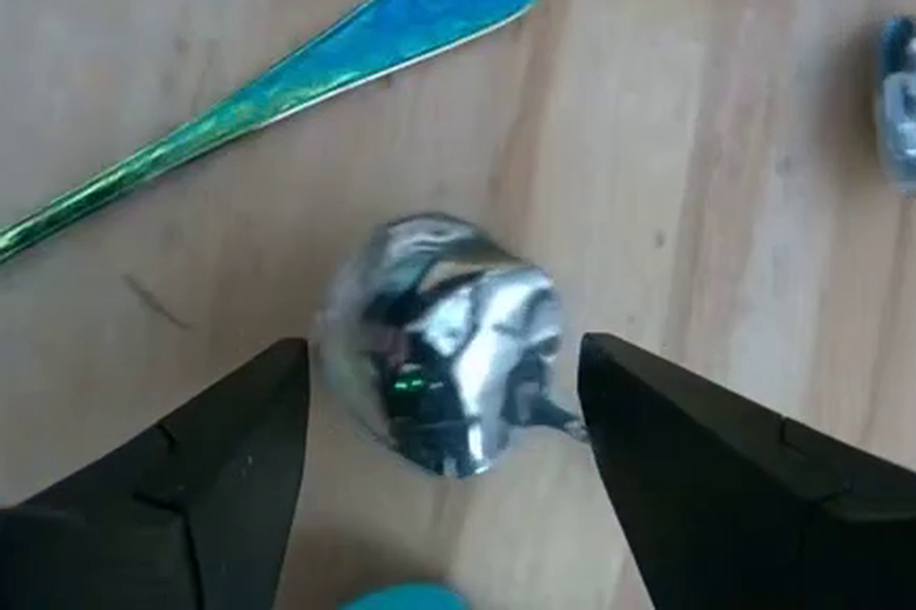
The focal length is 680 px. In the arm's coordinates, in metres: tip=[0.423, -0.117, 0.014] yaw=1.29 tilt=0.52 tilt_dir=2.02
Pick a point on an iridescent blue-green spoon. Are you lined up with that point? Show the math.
Iridescent blue-green spoon: pixel (205, 129)
Where the gripper would land: (439, 357)
Gap right in the image ≈ -0.036 m
Gap up in the image ≈ 0.037 m
Image right, in the arm's axes = (cos(yaw), sin(yaw)) = (cos(1.29), sin(1.29)) = (0.277, 0.961)
Image up, in the arm's axes = (-sin(yaw), cos(yaw)) = (-0.961, 0.277)
Move = gap right × image right + gap up × image up = -0.036 × (0.277, 0.961) + 0.037 × (-0.961, 0.277) = (-0.046, -0.024) m
Goal = tip + move = (0.423, -0.117) + (-0.046, -0.024) = (0.377, -0.141) m
Distance to move = √((-0.046)² + (-0.024)²) = 0.052 m
Lined up (within 0.02 m)? 0.052 ≥ 0.02, so no
